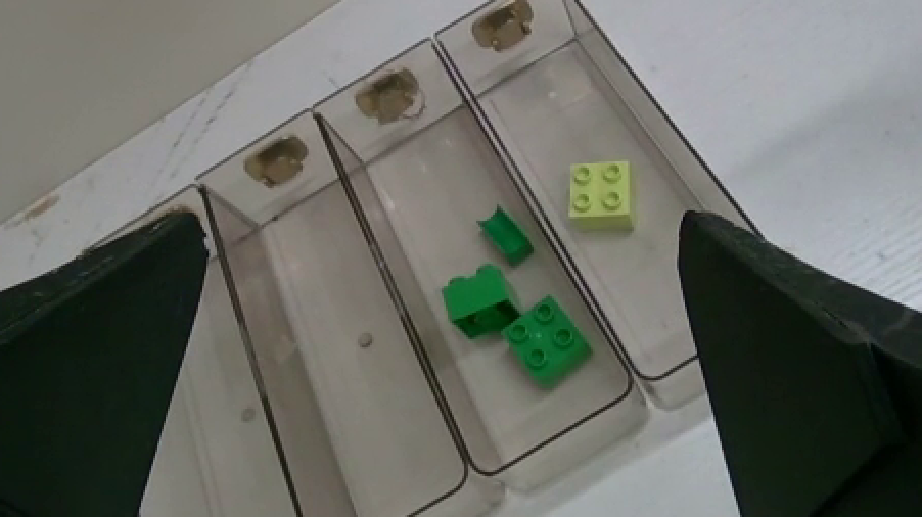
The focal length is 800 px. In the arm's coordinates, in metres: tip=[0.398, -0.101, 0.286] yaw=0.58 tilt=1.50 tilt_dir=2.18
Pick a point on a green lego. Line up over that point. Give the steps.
Green lego: at (548, 344)
Where the gripper would land: (650, 497)
Gap right in the picture ≈ -0.037 m
Gap up in the picture ≈ 0.067 m
Picture right, in the arm's axes = (cos(yaw), sin(yaw)) = (cos(0.58), sin(0.58)) = (0.836, 0.548)
Picture up, in the arm's axes = (-sin(yaw), cos(yaw)) = (-0.548, 0.836)
Move = gap right × picture right + gap up × picture up = -0.037 × (0.836, 0.548) + 0.067 × (-0.548, 0.836) = (-0.068, 0.036) m
New position = tip + move = (0.398, -0.101) + (-0.068, 0.036) = (0.330, -0.065) m
Length of the move = √((-0.068)² + 0.036²) = 0.077 m
Lined up to begin with (within 0.02 m)? 0.077 ≥ 0.02, so no
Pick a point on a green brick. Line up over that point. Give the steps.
Green brick: at (597, 182)
Where the gripper would land: (650, 497)
Gap right in the picture ≈ -0.004 m
Gap up in the picture ≈ 0.151 m
Picture right, in the arm's axes = (cos(yaw), sin(yaw)) = (cos(0.58), sin(0.58)) = (0.836, 0.548)
Picture up, in the arm's axes = (-sin(yaw), cos(yaw)) = (-0.548, 0.836)
Move = gap right × picture right + gap up × picture up = -0.004 × (0.836, 0.548) + 0.151 × (-0.548, 0.836) = (-0.086, 0.124) m
New position = tip + move = (0.398, -0.101) + (-0.086, 0.124) = (0.312, 0.023) m
Length of the move = √((-0.086)² + 0.124²) = 0.151 m
Lined up to begin with (within 0.02 m)? 0.151 ≥ 0.02, so no
